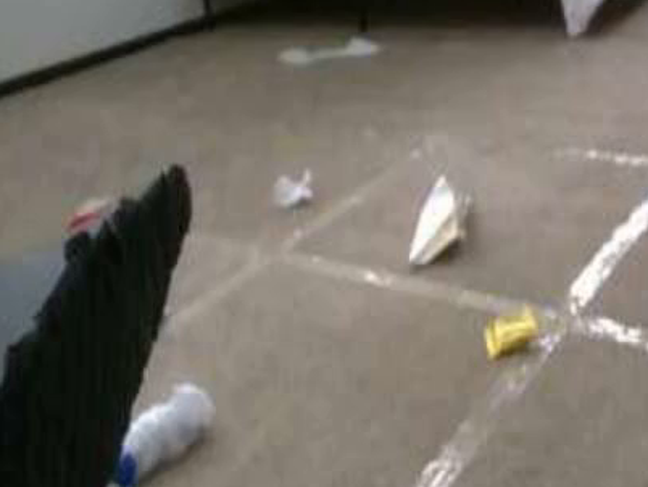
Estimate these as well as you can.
Query: the camera and point 471,205 less than 2.9 m apart?
Result: yes
Query: Give me the depth of point 245,10. [meters]
Result: Estimated at 4.12 m.
Query: What's the depth to point 74,126? [meters]
Result: It's roughly 2.74 m from the lens.
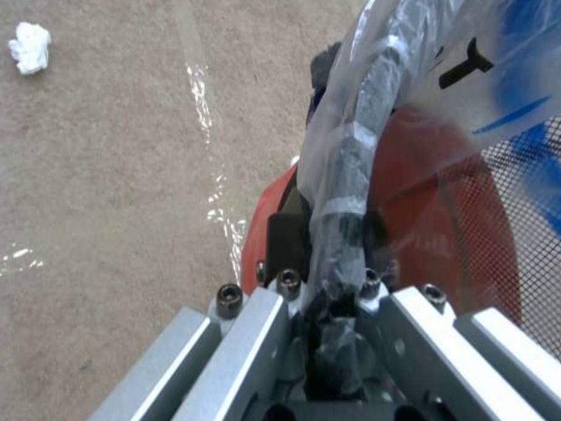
Query: the camera and point 47,145 less than 0.8 m apart?
Result: yes
Query: Give me the depth of point 255,24. [meters]
Result: Estimated at 0.68 m.
Query: What's the depth to point 34,43? [meters]
Result: It's roughly 0.43 m from the lens.
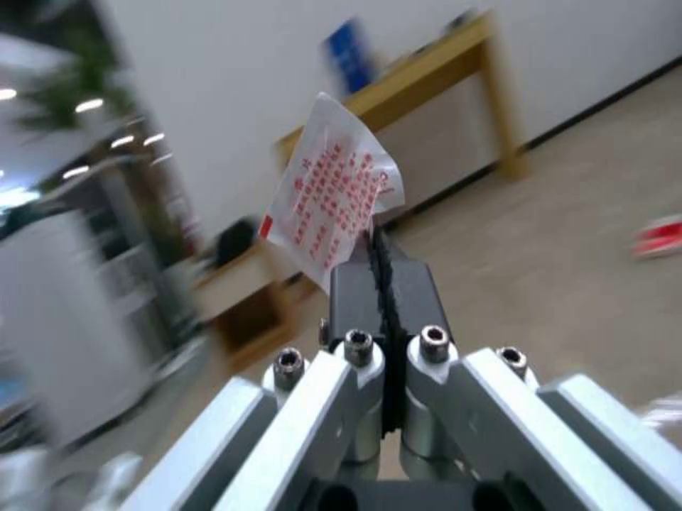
Query: the camera and point 631,83 less than 5 m apart?
Result: yes
Query: Give me the depth of point 214,150. [meters]
Result: Estimated at 2.21 m.
Query: What's the depth to point 562,208? [meters]
Result: It's roughly 1.59 m from the lens.
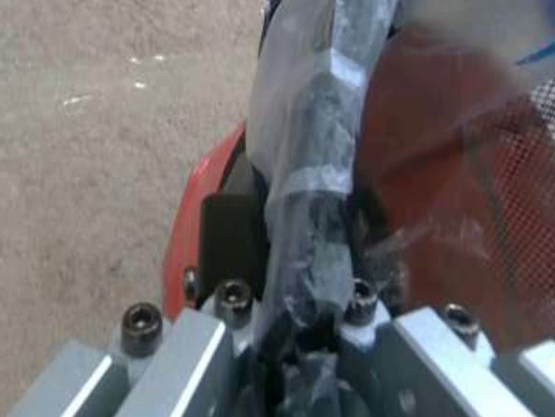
Query: the camera and point 489,217 less than 0.3 m apart?
Result: yes
Query: Give me the depth of point 14,209. [meters]
Result: Estimated at 0.36 m.
Query: What's the depth to point 505,292? [meters]
Result: It's roughly 0.22 m from the lens.
